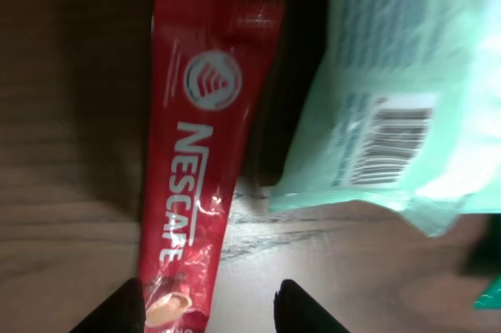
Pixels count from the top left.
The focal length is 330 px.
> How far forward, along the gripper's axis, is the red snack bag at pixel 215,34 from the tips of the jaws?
Looks like 1.8 cm.
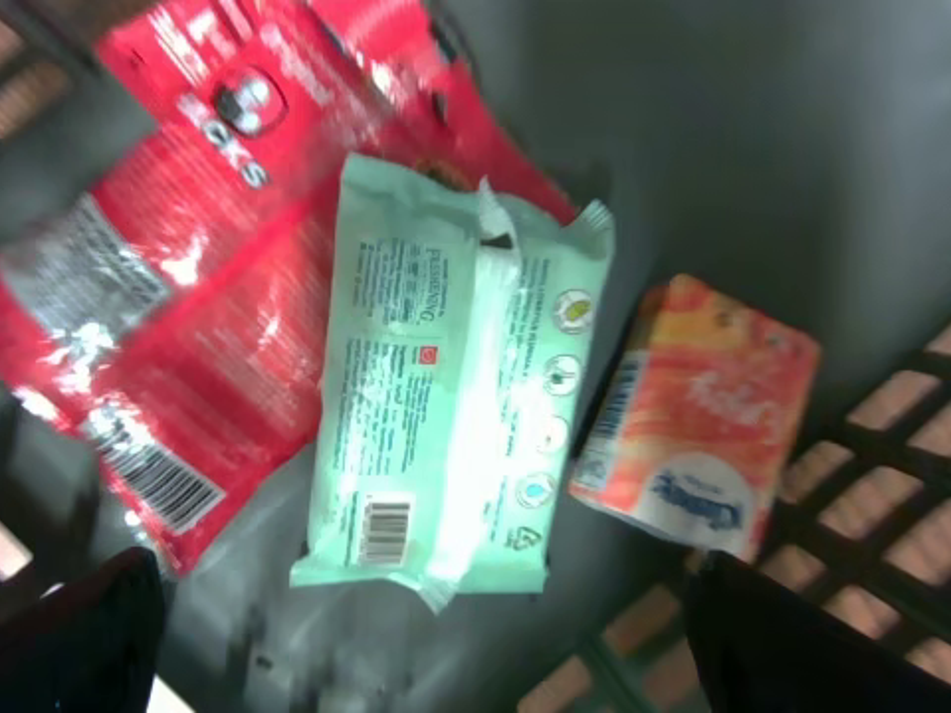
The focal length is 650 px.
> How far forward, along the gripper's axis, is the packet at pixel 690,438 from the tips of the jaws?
Looks like 8.9 cm.
